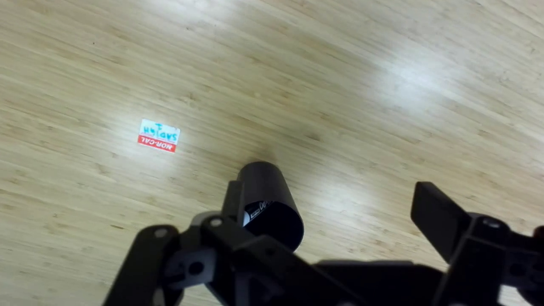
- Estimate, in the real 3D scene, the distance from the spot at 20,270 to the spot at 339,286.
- Around 23.9 inches.
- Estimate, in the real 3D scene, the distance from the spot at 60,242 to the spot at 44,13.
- Around 12.9 inches.
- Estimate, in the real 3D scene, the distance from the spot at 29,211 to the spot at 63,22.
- Around 10.9 inches.
